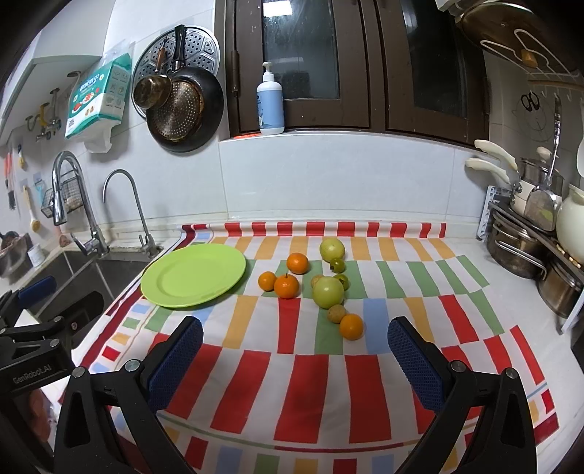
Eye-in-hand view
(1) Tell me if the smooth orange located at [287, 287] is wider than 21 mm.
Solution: Yes.
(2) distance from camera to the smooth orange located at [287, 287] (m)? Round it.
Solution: 0.35 m.
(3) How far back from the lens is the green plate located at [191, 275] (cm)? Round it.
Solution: 42 cm.
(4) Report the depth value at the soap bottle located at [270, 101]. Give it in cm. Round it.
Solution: 43 cm.
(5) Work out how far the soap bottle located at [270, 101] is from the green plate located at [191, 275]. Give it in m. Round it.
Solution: 0.42 m.
